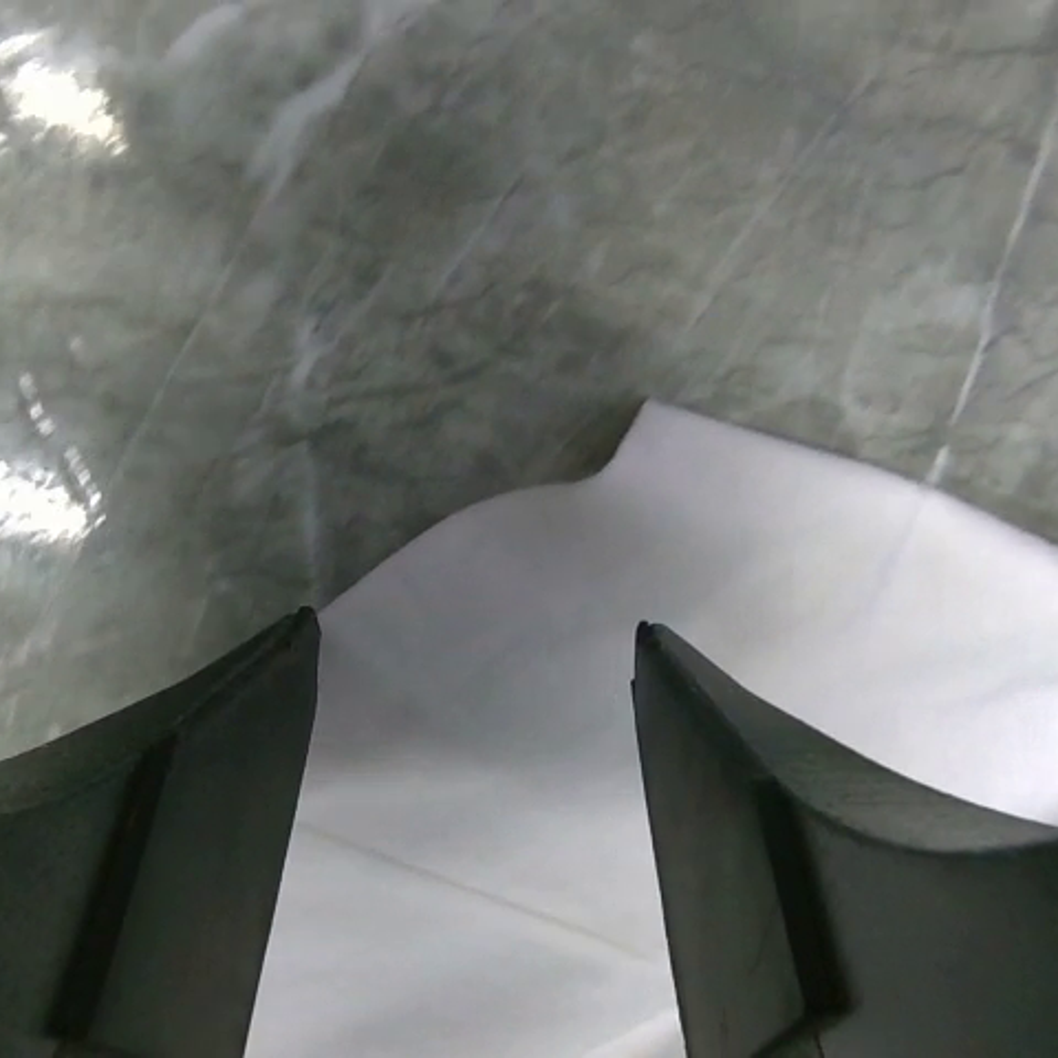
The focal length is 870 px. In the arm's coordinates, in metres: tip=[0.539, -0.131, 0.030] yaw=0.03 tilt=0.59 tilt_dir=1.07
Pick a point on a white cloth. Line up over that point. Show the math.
White cloth: pixel (470, 913)
Where the gripper would land: (455, 606)
Gap right in the picture ~ 0.002 m
Gap up in the picture ~ -0.078 m
Picture right, in the arm's axes = (cos(yaw), sin(yaw)) = (cos(0.03), sin(0.03)) = (1.000, 0.030)
Picture up, in the arm's axes = (-sin(yaw), cos(yaw)) = (-0.030, 1.000)
Move = gap right * picture right + gap up * picture up = 0.002 * (1.000, 0.030) + (-0.078) * (-0.030, 1.000) = (0.004, -0.078) m
Target = tip + move = (0.539, -0.131) + (0.004, -0.078) = (0.543, -0.209) m
Distance to move = sqrt(0.004**2 + (-0.078)**2) = 0.078 m
Already lined up (within 0.02 m)? 0.078 >= 0.02, so no
